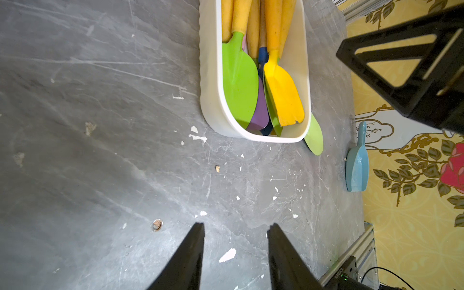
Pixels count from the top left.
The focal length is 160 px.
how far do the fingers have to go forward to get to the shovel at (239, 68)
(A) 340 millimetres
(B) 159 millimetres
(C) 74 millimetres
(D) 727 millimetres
B
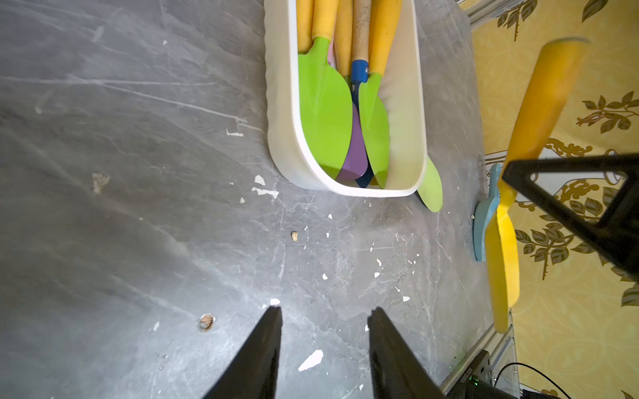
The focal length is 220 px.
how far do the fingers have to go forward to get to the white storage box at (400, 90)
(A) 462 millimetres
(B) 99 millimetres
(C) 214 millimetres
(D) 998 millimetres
C
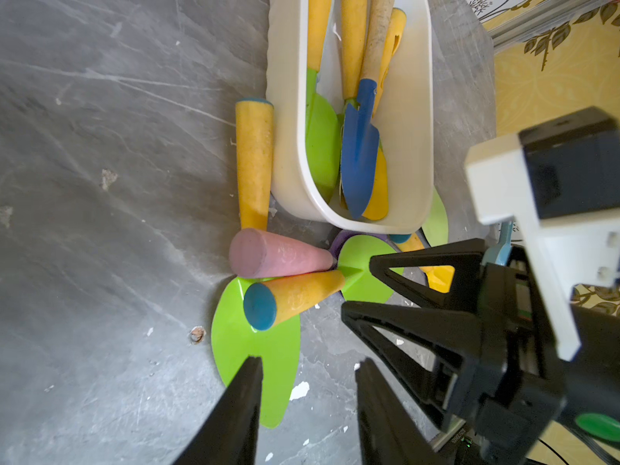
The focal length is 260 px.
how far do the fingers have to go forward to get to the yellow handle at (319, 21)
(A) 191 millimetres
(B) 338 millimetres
A
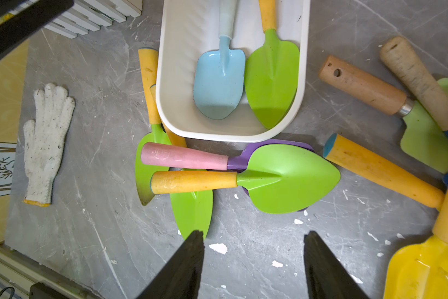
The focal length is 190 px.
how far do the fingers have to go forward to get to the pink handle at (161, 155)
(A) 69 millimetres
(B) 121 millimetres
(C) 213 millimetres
B
